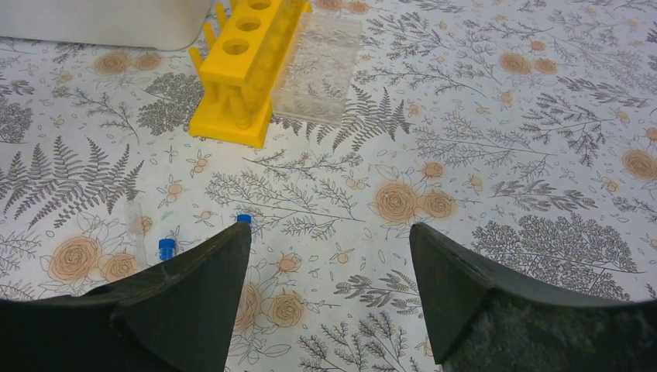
[request] Still short of the white tub at column 156, row 23 after the jaws advance 200 millimeters straight ahead? Answer yes or no.
[reply] Yes
[request] Relative to where the hand is now, is the white tub at column 156, row 23 left or right?
[reply] left
